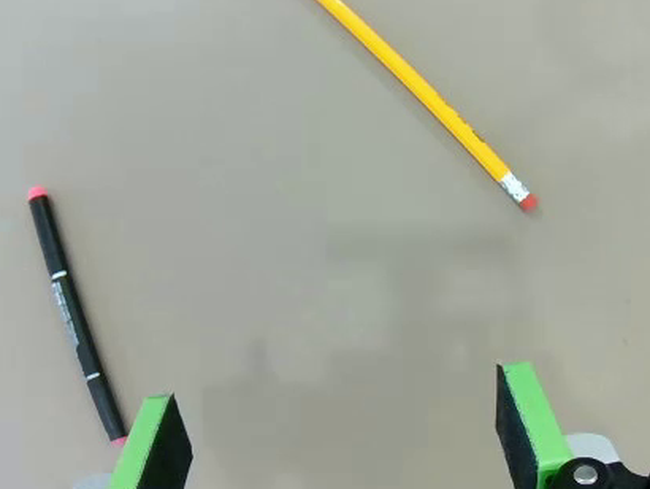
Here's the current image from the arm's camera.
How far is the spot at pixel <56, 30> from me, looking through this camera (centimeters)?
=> Around 29.0 cm.
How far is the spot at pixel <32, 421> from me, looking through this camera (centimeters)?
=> Around 27.3 cm.
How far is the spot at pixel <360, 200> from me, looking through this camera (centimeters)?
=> Around 25.2 cm.
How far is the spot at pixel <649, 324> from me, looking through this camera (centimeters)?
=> Around 22.6 cm.
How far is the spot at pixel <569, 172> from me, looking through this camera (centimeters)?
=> Around 23.7 cm.
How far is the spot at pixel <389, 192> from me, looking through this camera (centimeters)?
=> Around 25.0 cm.
